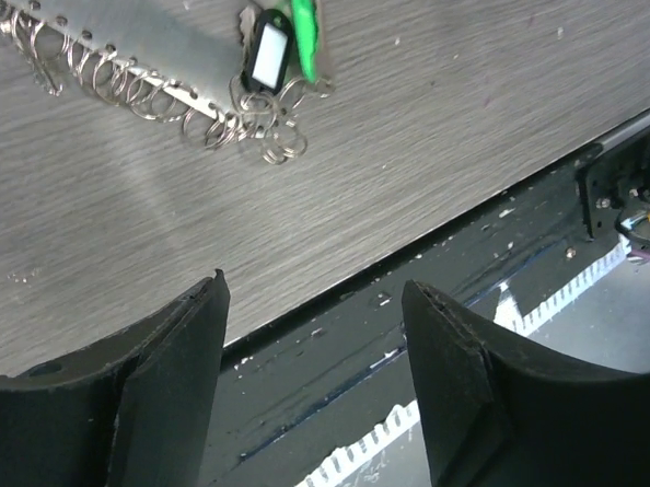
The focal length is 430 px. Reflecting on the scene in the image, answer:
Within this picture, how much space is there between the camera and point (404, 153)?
0.281m

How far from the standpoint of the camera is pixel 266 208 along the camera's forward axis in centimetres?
24.4

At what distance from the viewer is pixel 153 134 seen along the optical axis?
210mm

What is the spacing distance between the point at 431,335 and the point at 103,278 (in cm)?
16.9

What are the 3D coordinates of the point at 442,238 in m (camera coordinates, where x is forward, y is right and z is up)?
(0.312, 0.086, 0.004)

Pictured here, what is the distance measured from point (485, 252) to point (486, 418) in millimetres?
273

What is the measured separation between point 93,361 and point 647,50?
49.9cm

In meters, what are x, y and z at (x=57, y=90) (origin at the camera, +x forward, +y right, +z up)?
(0.187, -0.118, 0.068)

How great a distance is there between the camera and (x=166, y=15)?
202 mm

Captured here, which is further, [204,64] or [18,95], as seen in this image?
[204,64]

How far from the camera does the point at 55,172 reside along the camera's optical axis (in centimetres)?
19.4

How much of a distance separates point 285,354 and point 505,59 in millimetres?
258

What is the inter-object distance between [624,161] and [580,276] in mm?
111

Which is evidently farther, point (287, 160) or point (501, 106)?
point (501, 106)

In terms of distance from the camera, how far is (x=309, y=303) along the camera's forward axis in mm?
272

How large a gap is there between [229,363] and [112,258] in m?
0.089

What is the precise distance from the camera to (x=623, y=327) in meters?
0.452

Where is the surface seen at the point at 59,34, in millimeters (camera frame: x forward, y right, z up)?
(185, -116, 91)

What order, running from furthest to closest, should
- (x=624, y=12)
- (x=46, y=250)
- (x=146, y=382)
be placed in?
(x=624, y=12) → (x=46, y=250) → (x=146, y=382)

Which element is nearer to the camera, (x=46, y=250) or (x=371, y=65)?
(x=46, y=250)

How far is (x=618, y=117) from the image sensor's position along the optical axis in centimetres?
38.4

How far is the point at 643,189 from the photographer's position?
0.396 meters

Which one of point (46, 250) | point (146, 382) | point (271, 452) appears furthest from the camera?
point (271, 452)
